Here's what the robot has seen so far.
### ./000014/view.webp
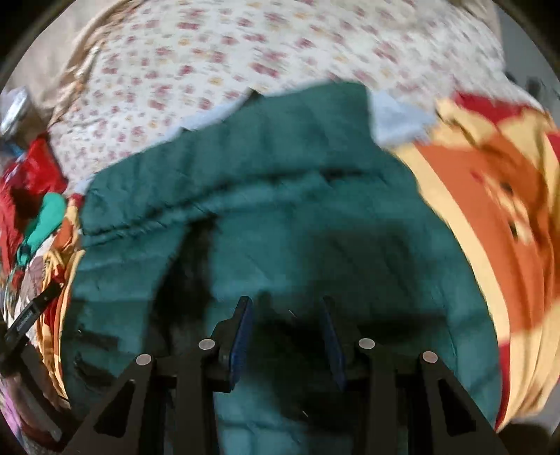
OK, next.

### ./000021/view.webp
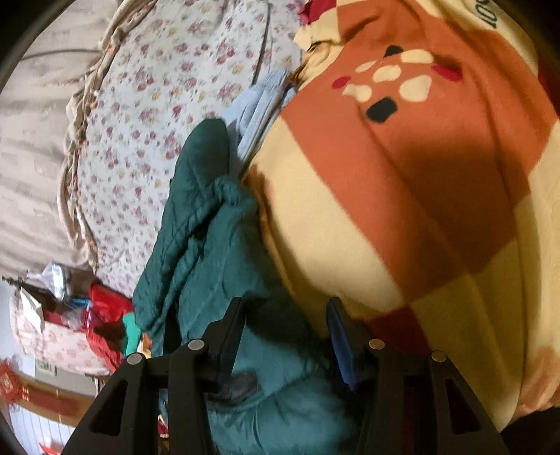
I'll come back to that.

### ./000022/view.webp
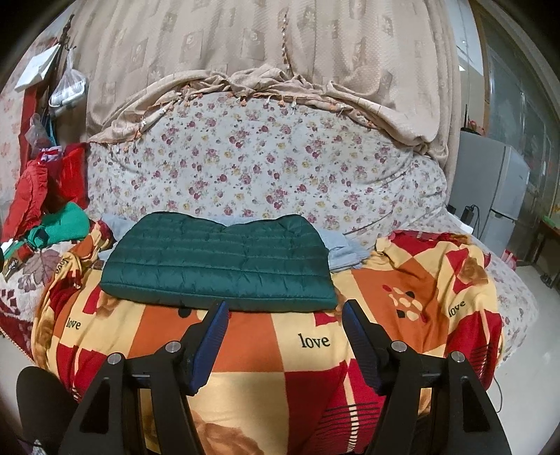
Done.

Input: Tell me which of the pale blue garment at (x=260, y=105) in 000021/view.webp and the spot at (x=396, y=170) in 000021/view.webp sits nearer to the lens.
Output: the spot at (x=396, y=170) in 000021/view.webp
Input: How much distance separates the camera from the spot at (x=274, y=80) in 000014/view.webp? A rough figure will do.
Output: 33 cm
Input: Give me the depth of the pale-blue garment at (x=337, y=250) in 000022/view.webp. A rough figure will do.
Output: 58 cm
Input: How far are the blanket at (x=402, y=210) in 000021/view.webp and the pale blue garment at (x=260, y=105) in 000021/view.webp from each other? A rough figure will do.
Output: 28 cm
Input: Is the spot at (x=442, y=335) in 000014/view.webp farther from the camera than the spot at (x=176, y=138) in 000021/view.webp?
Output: no
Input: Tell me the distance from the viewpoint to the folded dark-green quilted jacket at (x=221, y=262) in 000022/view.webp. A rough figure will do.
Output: 37 cm
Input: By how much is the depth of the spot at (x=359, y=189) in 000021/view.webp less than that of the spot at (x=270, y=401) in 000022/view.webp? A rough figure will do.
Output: 12 cm
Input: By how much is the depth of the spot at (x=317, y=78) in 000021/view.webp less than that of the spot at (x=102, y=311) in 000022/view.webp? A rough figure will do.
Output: 7 cm
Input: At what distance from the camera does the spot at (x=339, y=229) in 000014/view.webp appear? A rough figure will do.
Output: 16 cm
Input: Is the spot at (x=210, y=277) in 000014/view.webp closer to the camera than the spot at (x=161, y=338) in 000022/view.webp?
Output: yes
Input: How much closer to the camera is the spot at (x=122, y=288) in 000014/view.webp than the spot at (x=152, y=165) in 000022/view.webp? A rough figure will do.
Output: 45 cm
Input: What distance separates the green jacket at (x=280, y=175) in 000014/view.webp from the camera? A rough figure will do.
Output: 18 cm
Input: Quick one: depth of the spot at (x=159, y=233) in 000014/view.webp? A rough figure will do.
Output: 21 cm
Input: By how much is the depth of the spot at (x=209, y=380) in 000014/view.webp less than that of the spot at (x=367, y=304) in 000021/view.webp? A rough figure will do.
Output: 4 cm
